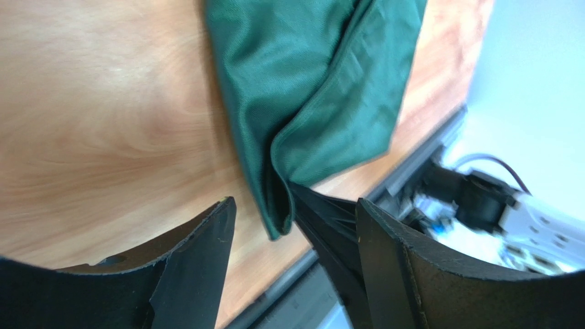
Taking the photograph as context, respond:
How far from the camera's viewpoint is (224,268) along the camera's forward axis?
0.126m

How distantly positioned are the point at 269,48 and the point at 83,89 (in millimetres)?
88

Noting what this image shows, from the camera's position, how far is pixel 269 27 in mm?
153

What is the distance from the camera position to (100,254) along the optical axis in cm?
12.8

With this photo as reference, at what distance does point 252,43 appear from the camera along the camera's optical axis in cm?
14.8

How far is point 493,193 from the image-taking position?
435 millimetres

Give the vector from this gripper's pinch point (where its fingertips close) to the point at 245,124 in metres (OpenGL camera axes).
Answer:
(-0.027, 0.042, -0.010)

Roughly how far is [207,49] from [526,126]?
0.756 metres

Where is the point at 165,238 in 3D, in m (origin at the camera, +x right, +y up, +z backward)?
(-0.041, -0.022, -0.092)

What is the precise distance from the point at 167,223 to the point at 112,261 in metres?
0.081

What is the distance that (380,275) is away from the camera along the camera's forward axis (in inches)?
4.09

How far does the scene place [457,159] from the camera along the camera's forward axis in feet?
2.537

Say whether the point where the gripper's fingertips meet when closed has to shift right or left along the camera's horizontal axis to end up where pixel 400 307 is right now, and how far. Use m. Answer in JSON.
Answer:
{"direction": "right", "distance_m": 0.031}

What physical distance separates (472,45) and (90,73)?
63.9cm

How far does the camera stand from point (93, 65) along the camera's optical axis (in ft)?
0.338

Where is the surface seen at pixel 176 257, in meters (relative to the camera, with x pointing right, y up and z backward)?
(-0.031, -0.023, -0.077)

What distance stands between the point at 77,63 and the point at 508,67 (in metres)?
0.757

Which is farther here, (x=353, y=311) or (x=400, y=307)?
(x=353, y=311)

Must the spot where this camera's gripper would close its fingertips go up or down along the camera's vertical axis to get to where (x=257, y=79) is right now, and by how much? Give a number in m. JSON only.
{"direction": "up", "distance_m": 0.065}

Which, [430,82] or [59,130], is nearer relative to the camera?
[59,130]

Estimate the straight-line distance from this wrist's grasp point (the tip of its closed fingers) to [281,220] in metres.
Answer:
0.057

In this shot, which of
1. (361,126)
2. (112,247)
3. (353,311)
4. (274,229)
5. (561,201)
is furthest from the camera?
(561,201)

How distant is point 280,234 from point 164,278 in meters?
0.141

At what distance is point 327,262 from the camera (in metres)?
0.191

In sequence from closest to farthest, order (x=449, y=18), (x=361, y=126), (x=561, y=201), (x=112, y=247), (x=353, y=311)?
(x=112, y=247) → (x=353, y=311) → (x=361, y=126) → (x=449, y=18) → (x=561, y=201)

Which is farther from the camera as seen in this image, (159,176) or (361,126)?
(361,126)

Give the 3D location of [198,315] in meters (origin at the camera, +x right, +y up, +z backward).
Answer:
(-0.031, -0.047, -0.093)
